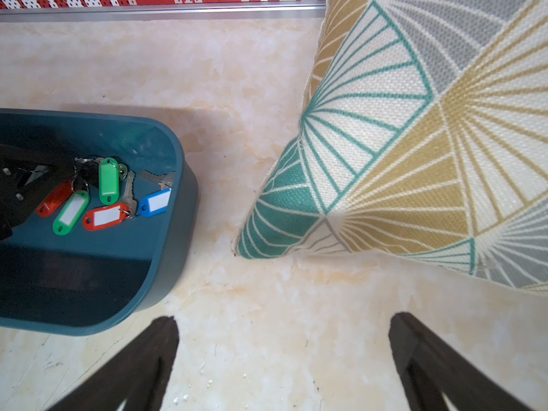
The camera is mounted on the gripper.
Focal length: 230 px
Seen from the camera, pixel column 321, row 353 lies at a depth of 8.0 in.
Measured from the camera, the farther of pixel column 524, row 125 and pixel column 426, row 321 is pixel column 426, row 321.
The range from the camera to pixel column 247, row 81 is 11.7 in.
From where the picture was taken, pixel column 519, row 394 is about 7.1 in away.
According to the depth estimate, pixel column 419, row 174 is 4.5 in from the camera.
